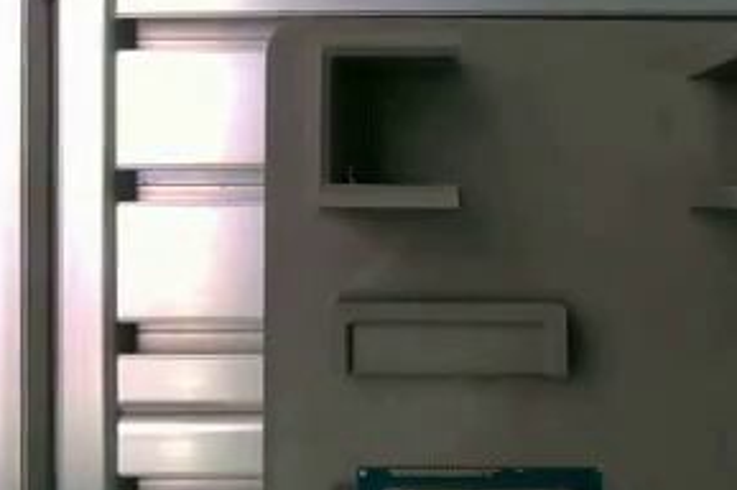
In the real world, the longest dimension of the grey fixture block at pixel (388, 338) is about 5.6 cm.
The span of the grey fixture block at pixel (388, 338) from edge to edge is 1.8 cm.
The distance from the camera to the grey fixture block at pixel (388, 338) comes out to 24.9 cm.
